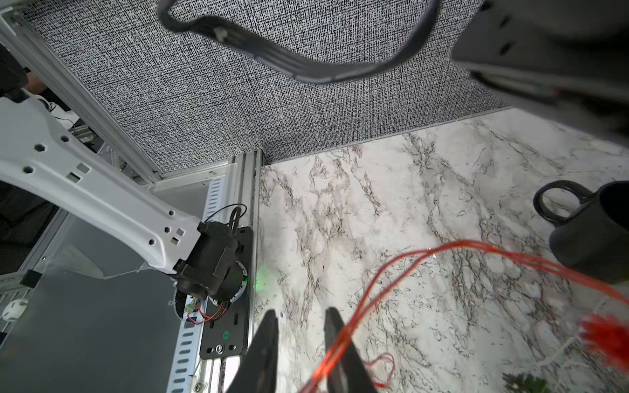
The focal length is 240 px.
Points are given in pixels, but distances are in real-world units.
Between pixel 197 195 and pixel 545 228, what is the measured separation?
0.669 m

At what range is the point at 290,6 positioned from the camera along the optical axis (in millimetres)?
402

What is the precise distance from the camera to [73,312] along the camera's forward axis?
436 mm

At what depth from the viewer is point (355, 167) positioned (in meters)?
0.527

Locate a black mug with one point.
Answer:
(602, 234)

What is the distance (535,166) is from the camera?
0.450 m

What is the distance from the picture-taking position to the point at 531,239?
0.378m

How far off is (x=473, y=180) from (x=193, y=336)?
0.552 m

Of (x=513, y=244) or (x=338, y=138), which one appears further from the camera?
(x=338, y=138)

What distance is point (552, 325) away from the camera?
0.315m

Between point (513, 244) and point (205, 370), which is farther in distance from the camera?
point (513, 244)

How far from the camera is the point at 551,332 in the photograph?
0.312 meters

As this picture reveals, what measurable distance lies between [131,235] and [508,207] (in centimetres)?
54.8

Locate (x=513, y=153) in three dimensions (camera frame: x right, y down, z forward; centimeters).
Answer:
(38.2, -7.9, 47.5)

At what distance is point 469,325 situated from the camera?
1.077 feet

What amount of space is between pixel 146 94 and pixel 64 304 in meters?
0.435

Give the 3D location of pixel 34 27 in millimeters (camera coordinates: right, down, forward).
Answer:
(-489, -274, 372)

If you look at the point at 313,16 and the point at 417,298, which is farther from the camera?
the point at 313,16
